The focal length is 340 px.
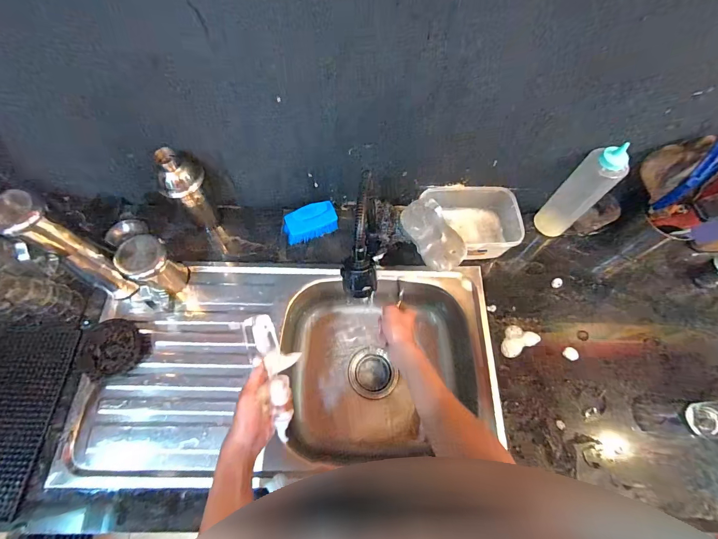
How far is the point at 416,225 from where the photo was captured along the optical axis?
629 millimetres

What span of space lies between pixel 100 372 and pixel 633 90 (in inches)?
39.37

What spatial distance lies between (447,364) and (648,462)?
0.366 metres

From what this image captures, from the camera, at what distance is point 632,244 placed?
0.742 metres

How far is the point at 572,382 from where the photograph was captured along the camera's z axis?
63.6 cm

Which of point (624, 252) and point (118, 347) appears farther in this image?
point (624, 252)

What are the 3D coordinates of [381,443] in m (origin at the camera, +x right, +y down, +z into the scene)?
(0.044, 0.351, 0.685)

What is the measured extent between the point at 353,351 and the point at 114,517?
47.5cm

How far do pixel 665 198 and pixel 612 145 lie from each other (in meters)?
0.134

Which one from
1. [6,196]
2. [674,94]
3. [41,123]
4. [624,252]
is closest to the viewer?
[6,196]

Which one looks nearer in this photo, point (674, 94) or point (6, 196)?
point (6, 196)

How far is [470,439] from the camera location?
1.547ft

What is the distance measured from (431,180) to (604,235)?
1.344 ft

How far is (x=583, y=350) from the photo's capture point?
667mm

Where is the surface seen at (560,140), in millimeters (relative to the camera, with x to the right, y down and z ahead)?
(368, -236, 623)

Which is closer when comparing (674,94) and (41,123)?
(674,94)

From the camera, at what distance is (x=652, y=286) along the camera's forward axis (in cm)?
74.5

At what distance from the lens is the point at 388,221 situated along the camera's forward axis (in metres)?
0.721

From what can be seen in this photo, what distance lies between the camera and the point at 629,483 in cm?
57.0

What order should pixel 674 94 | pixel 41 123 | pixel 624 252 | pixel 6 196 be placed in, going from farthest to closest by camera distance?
pixel 624 252 > pixel 41 123 > pixel 674 94 > pixel 6 196

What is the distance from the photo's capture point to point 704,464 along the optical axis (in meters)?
0.584

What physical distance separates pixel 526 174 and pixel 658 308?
39.0 cm

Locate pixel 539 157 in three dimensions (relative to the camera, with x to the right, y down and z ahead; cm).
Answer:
(34.5, -21.5, 65.2)
